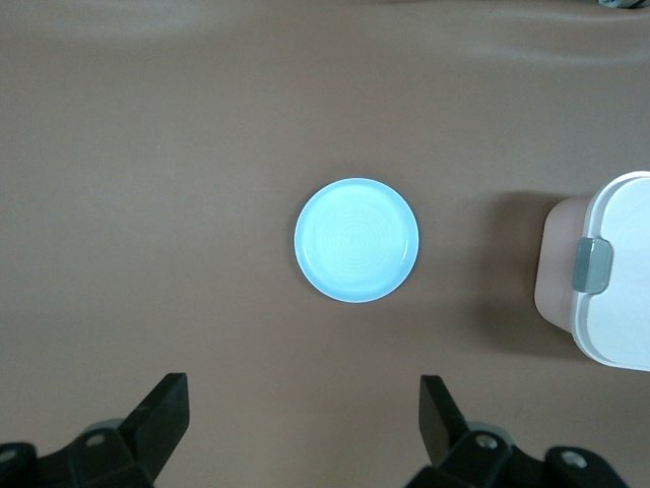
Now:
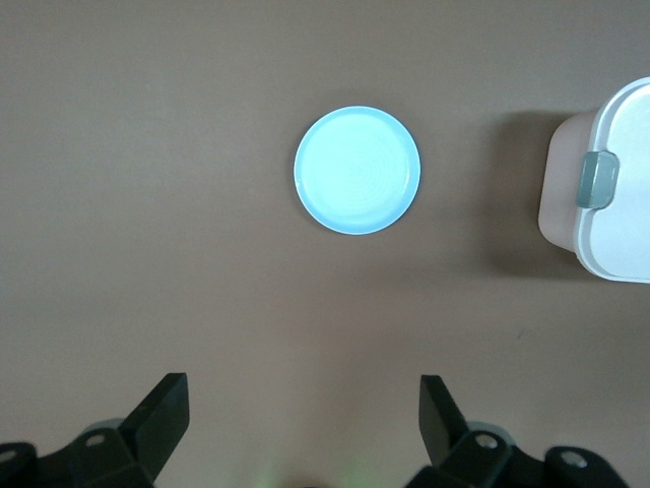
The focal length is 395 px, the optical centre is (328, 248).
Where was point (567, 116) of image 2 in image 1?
[561, 198]
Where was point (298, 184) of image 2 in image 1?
[297, 249]
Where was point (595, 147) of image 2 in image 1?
[589, 234]
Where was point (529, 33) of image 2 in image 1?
[524, 120]
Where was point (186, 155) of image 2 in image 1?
[189, 214]
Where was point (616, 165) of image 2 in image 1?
[611, 252]
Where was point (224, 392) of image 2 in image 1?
[205, 461]
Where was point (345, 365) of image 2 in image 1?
[335, 438]
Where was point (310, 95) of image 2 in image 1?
[314, 164]
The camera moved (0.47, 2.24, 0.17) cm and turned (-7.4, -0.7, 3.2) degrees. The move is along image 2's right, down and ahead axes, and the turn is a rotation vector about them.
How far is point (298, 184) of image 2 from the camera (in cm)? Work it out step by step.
In image 1: (297, 249)
Lens distortion: small
Corrected for the turn = (297, 249) rotated by (7.4, 0.7, -3.2) degrees = (300, 199)
Shift in y = 199 − 184 = 15 px
Pixels from centre = 199 − 248 = -49 px
Depth = (focal length × move down − pixels from centre × move ahead) ÷ shift = (395 × 2.24 − (-49) × 0.17) ÷ 15 = (884.8 − (-8.33)) ÷ 15 = 893.13 ÷ 15 = 59.5 cm
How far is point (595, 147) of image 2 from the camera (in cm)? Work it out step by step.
In image 1: (589, 234)
Lens distortion: small
Corrected for the turn = (589, 234) rotated by (7.4, 0.7, -3.2) degrees = (597, 167)
Shift in y = 167 − 147 = 20 px
Pixels from centre = 167 − 248 = -81 px
Depth = (focal length × move down − pixels from centre × move ahead) ÷ shift = (395 × 2.24 − (-81) × 0.17) ÷ 20 = (884.8 − (-13.77)) ÷ 20 = 898.57 ÷ 20 = 44.9 cm
